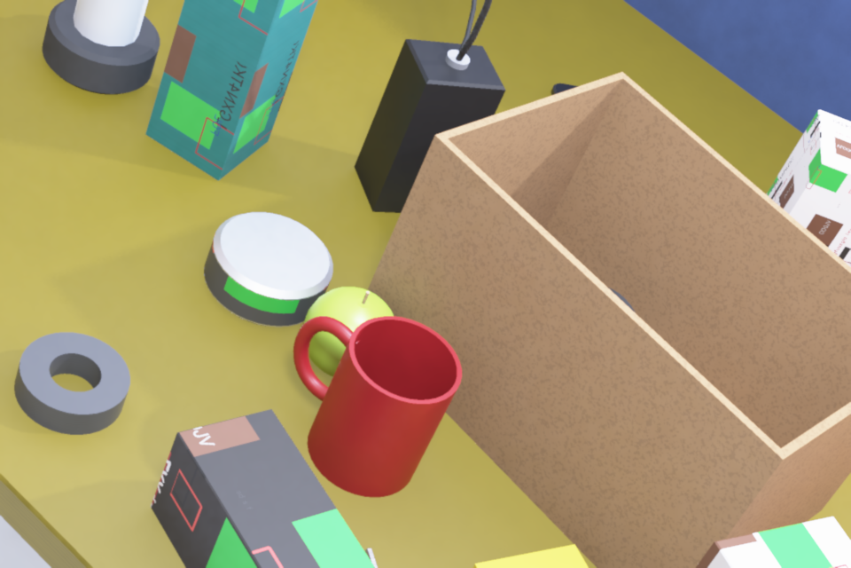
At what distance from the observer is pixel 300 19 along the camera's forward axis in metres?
1.178

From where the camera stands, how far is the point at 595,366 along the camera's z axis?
1.019m

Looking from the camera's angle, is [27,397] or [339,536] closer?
[339,536]

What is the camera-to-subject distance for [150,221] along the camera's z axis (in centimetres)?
116.4

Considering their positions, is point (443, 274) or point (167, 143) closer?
point (443, 274)

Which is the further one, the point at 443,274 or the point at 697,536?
the point at 443,274

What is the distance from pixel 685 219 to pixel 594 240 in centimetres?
8.8

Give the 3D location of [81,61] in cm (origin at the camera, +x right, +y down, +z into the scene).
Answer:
(-25.5, -16.4, 122.5)

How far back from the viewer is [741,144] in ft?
4.951

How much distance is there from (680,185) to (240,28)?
329 mm

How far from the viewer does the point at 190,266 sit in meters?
1.144

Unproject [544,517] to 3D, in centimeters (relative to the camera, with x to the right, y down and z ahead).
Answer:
(7.8, 15.3, 108.5)

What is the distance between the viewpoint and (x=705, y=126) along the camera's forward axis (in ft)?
4.954

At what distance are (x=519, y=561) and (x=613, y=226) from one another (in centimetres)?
32.2

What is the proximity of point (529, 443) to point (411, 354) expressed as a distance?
3.90 inches

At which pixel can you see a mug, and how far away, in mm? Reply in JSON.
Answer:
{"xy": [370, 419], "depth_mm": 1002}

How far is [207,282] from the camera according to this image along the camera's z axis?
1128 millimetres

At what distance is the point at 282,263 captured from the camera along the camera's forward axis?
1.125 metres
